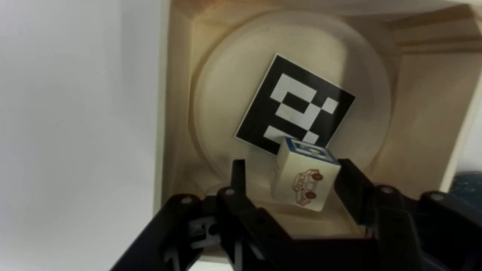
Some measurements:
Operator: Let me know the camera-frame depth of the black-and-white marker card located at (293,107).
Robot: 15.9 cm, roughly.
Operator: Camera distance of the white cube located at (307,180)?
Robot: Roughly 14.0 cm from the viewpoint.
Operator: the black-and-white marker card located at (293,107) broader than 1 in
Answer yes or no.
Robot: yes
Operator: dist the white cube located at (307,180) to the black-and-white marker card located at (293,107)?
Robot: roughly 4.4 cm
